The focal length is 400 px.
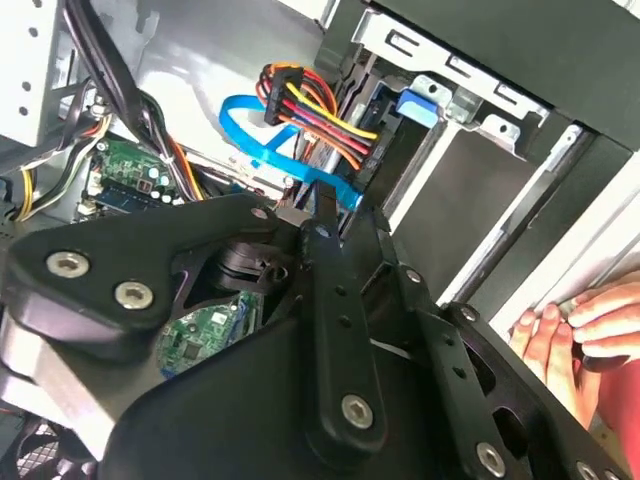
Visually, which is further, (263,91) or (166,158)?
(166,158)

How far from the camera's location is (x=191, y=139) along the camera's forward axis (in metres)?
0.324

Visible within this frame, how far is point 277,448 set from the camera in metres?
0.061

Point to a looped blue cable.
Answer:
(262, 135)

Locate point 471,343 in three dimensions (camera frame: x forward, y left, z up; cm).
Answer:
(11.4, -4.4, -3.1)

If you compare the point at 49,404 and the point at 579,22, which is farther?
the point at 579,22

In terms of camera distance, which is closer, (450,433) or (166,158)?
(450,433)

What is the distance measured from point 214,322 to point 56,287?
343 mm

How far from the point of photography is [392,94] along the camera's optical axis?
0.167 m

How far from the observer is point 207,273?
106 millimetres

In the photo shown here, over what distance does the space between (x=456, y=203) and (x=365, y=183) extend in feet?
0.327

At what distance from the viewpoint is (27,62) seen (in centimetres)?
14.5

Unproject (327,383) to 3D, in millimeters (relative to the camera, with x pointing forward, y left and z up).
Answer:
(67, -2, -25)

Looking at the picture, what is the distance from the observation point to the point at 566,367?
1.295 feet

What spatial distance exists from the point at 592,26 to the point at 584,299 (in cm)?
34.0

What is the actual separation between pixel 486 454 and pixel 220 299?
0.072 meters

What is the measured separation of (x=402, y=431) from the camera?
74 millimetres

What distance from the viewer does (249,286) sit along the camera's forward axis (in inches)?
4.41
